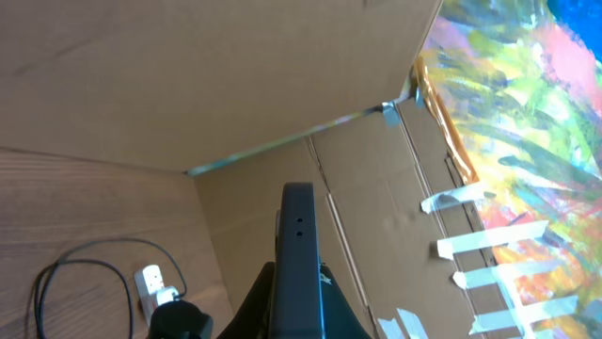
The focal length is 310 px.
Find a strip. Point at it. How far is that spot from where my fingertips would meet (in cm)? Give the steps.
Where the fingertips would meet: pixel (299, 278), depth ≈ 9.5 cm
Strip: pixel (500, 235), depth ≈ 95.2 cm
Forward = object depth - fingertip depth = 95.2 - 9.5 = 85.7 cm
Right of the fingertips ≈ 62.6 cm
Down from the fingertips ≈ 17.4 cm
Total distance = sqrt(forward^2 + right^2 + down^2) = sqrt(85.7^2 + 62.6^2 + 17.4^2) = 107.5 cm
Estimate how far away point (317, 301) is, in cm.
6.7
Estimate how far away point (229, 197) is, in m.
1.066
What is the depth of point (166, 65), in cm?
43.4
